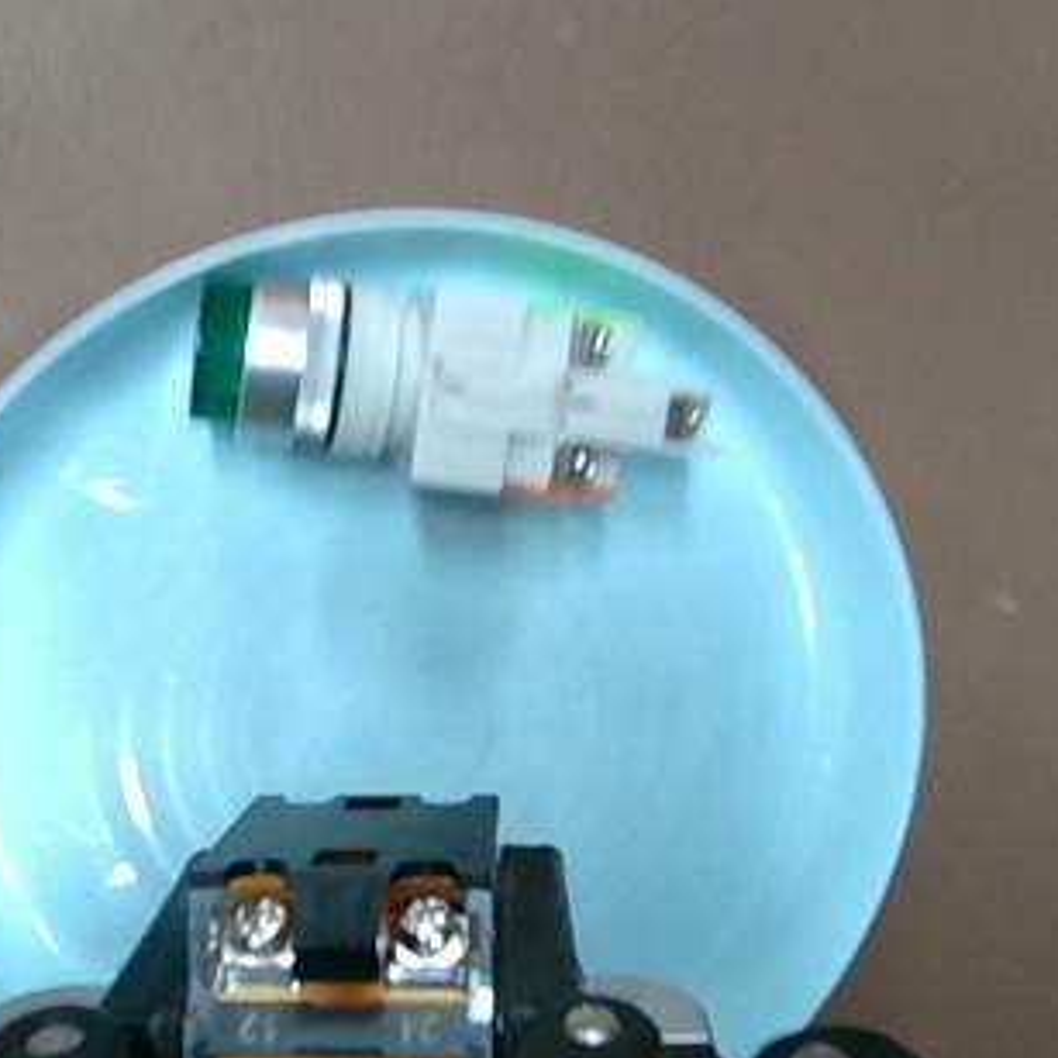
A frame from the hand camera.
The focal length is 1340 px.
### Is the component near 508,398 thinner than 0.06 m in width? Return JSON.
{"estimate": true}

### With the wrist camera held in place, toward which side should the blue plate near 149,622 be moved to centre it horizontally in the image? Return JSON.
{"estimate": "right"}

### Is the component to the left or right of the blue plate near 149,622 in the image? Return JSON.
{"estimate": "right"}

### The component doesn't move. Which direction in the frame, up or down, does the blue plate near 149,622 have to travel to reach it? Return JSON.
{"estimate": "up"}

